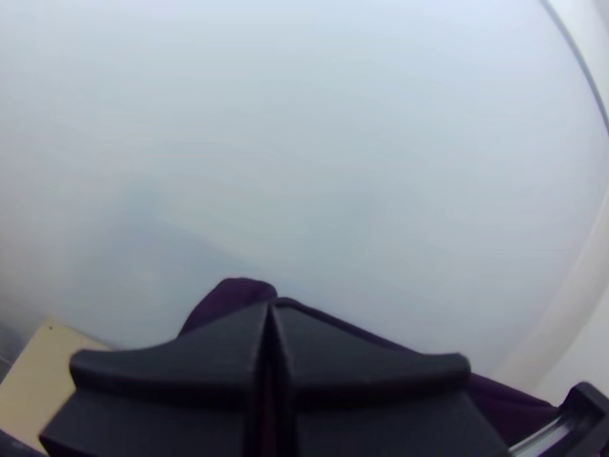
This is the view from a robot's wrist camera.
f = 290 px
Input: If I drew a straight line from the spot at pixel 337,128 to the spot at pixel 403,80, how long would it be? Use cm. A rough figure will do. Number only.
Output: 14
Input: Need to know the nearer one: the spot at pixel 341,63 or the spot at pixel 437,298.
Output: spot at pixel 341,63
Input: Estimate how far from the lens the spot at pixel 56,100 is. Use cm. A rough figure will do. Number only.
Output: 30
Input: Camera distance of the spot at pixel 337,128? Use cm. A rough figure will do. Number only.
Output: 42
Input: Taking depth into account, what's the distance between the spot at pixel 56,100 and the spot at pixel 277,53? Use cm. A rough figure will do. Number only.
Output: 36
Input: Of the spot at pixel 491,91 and the spot at pixel 277,53, which one is farther from the camera?
Output: spot at pixel 491,91
Input: In this picture, how far from the camera is the spot at pixel 403,80? Use cm. A rough figure will do. Number only.
Output: 40
